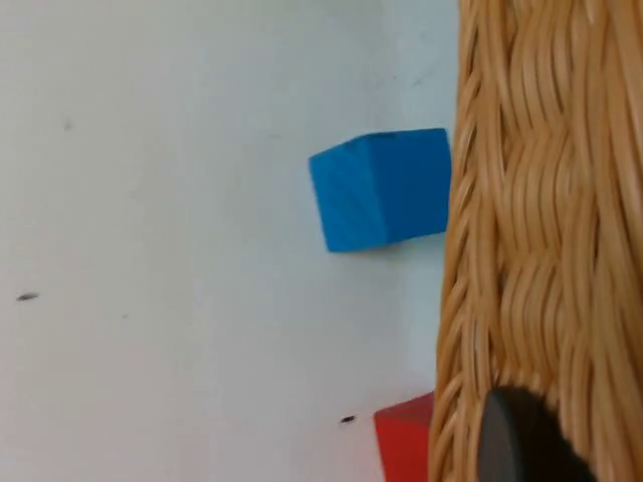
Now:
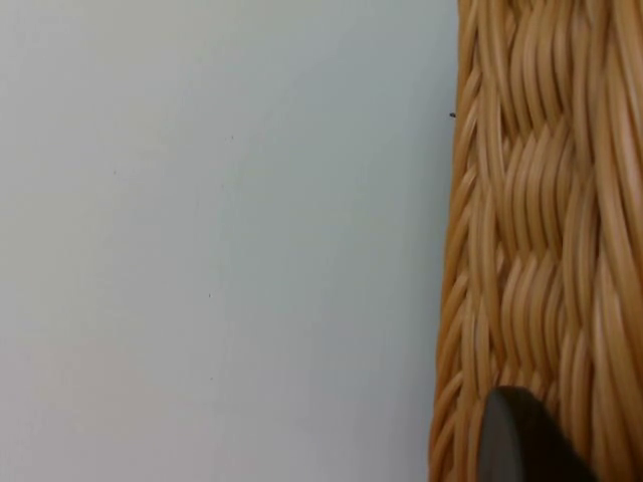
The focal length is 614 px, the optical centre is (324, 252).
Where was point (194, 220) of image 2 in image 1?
out of view
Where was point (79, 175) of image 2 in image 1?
out of view
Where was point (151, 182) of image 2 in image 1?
out of view
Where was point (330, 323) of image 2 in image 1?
out of view
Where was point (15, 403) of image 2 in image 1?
out of view
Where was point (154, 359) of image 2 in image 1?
out of view
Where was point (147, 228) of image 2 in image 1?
out of view
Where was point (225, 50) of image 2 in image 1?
out of view
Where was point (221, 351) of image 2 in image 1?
out of view
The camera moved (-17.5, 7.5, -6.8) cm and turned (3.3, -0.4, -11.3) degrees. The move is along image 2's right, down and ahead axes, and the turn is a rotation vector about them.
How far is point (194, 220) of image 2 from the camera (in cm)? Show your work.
Same point in image 1: out of view, so can't triangulate
Depth by eye: about 24.3 cm
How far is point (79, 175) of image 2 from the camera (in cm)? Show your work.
Same point in image 1: out of view, so can't triangulate
Depth by eye: about 22.1 cm
